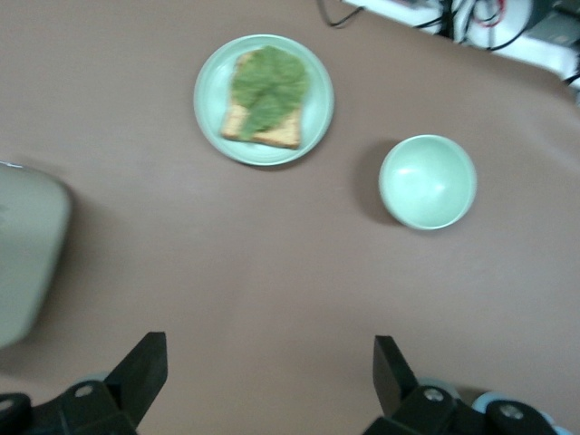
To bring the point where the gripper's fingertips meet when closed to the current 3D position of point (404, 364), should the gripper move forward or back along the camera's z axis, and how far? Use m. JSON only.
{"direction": "back", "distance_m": 0.039}

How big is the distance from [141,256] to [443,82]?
545 mm

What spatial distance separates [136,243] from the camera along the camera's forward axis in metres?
0.522

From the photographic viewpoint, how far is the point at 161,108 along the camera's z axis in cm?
53.5

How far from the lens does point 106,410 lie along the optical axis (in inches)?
3.80

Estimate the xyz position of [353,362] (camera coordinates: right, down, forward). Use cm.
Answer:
(9.3, 21.3, 53.1)

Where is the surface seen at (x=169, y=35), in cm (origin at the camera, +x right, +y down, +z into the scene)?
(-19.1, -28.8, 54.1)

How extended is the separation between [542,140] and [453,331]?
34.1 centimetres

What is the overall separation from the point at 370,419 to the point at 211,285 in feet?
1.029

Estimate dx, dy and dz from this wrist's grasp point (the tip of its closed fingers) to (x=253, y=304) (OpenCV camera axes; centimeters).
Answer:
(-4.9, 6.3, 36.3)

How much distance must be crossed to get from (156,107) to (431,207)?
0.447 meters

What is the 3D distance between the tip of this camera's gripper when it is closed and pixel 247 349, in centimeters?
38.5

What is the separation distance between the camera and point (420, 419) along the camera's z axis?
94 mm

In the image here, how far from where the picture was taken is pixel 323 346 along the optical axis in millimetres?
529

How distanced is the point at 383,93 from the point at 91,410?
562 millimetres

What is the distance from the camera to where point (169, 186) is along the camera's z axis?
52.9 centimetres

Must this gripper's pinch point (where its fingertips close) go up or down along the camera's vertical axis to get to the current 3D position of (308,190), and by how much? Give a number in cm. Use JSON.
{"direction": "up", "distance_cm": 10.9}

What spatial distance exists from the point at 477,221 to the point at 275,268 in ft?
1.075

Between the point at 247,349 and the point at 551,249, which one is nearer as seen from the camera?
the point at 247,349

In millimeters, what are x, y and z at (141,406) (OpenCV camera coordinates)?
(-55, 68, 127)

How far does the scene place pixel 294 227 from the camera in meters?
0.537

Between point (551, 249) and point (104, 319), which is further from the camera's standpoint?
point (551, 249)

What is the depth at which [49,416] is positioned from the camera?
101mm

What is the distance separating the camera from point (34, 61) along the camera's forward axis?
0.527 meters
